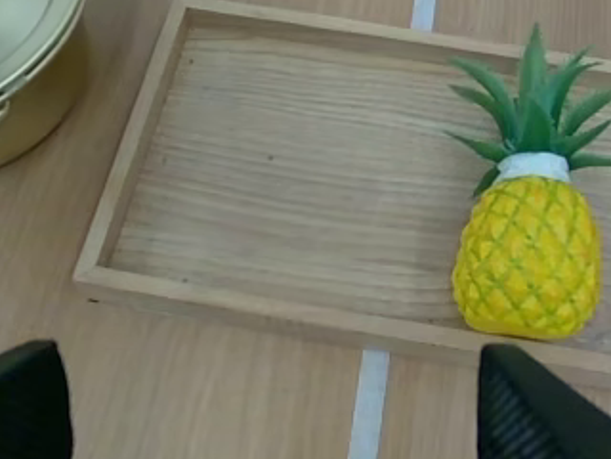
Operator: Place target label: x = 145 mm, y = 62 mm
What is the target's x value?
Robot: 145 mm
Operator: How far is the surface at column 2, row 446 from where the picture was taken (cm)?
Robot: Approx. 10.2cm
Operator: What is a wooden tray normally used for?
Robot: It is used for holding or carrying things.
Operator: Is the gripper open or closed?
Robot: The gripper is open, with its two fingers apart.
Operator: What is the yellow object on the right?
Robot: A pineapple, likely a toy
Operator: From where this photo was taken, how far away is the bumpy pineapple at column 527, row 262 (cm)?
Robot: Approx. 27.4cm
